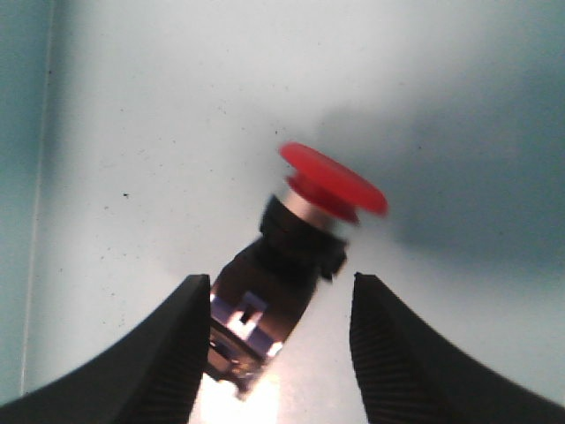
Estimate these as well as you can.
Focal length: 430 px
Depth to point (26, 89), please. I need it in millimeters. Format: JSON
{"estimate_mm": 190}
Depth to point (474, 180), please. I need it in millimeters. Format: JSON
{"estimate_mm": 166}
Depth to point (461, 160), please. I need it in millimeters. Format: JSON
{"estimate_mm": 167}
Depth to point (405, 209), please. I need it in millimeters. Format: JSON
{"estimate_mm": 173}
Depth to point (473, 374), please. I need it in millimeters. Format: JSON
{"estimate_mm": 72}
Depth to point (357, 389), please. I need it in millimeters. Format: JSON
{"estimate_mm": 100}
